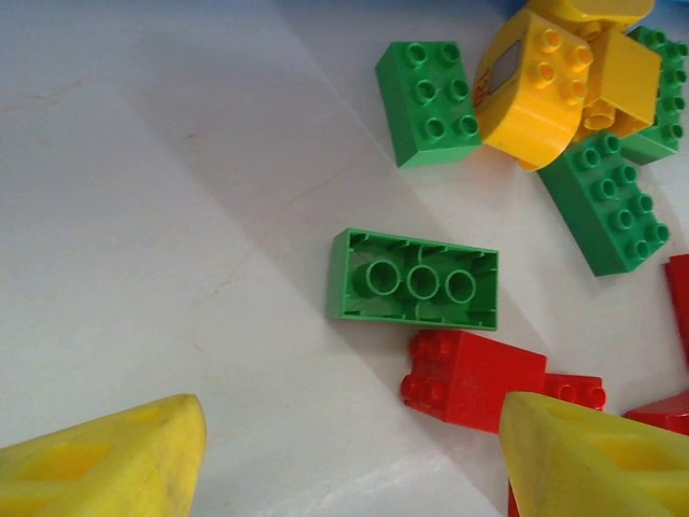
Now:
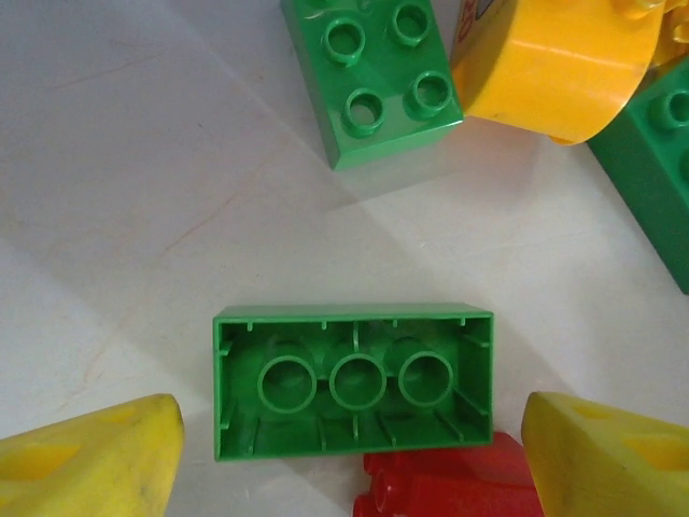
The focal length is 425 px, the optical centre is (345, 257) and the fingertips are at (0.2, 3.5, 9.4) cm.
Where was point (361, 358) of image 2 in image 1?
[425, 267]
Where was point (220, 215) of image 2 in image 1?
[330, 183]
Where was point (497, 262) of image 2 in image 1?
[490, 239]
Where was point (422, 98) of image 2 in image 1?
[464, 128]
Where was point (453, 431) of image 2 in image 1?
[475, 320]
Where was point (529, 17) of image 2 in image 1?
[522, 96]
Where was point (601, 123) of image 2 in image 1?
[551, 158]
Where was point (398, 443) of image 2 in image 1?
[445, 321]
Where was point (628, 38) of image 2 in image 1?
[567, 114]
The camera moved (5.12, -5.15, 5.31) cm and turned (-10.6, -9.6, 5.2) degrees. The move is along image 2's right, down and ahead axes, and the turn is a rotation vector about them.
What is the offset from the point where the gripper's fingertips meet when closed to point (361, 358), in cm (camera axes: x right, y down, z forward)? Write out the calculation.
Same point in image 1: (425, 267)
Lens distortion: small
With the camera's turn undone = (425, 267) rotated by (10.6, 9.6, -5.2) degrees = (501, 175)
Parallax in y = 175 - 358 = -183 px
Pixels from centre = 175 - 257 = -82 px
Depth = (focal length × move down - pixels from centre × move ahead) / parallax = (425 × (-5.15) - (-82) × 5.31) / (-183) = (-2188.75 - (-435.42)) / (-183) = -1753.33 / (-183) = 9.6 cm
Right of the camera = (x - centre x) × depth / focal length = (361 - 345) × 9.6 / 425 = 0.4 cm
Down from the camera = (y - centre y) × depth / focal length = (358 - 257) × 9.6 / 425 = 2.3 cm
From the fingertips = (right, down, depth) - fingertips = (0.4, 2.3, 9.6) - (0.2, 3.5, 9.4) = (0.2, -1.2, 0.2) cm
Would the fingertips close on that exact spot? maybe
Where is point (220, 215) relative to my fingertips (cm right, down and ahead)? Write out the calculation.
Same point in image 1: (330, 183)
Lens distortion: small
With the camera's turn undone = (330, 183) rotated by (10.6, 9.6, -5.2) degrees = (392, 96)
Parallax in x = 392 - 220 = 172 px
Pixels from centre = 392 - 345 = 47 px
Depth = (focal length × move right - pixels from centre × move ahead) / parallax = (425 × 5.12 - 47 × 5.31) / 172 = (2176 - 249.57) / 172 = 1926.43 / 172 = 11.2 cm
Right of the camera = (x - centre x) × depth / focal length = (220 - 345) × 11.2 / 425 = -3.3 cm
Down from the camera = (y - centre y) × depth / focal length = (215 - 257) × 11.2 / 425 = -1.1 cm
From the fingertips = (right, down, depth) - fingertips = (-3.3, -1.1, 11.2) - (0.2, 3.5, 9.4) = (-3.5, -4.6, 1.8) cm
Would the fingertips close on that exact spot? no
